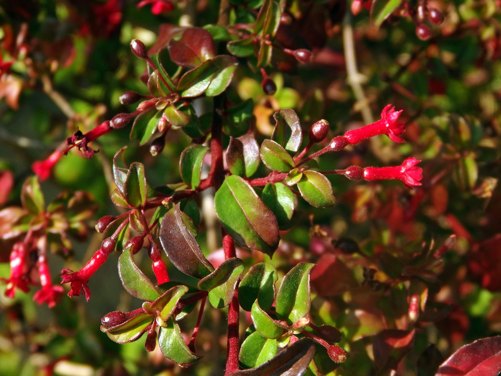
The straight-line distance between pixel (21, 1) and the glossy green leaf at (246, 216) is 12.4cm.
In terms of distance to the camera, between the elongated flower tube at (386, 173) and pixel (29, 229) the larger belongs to pixel (29, 229).
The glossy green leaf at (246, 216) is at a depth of 14.1cm.
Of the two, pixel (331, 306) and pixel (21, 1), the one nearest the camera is pixel (331, 306).
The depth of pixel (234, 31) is 17.6cm.
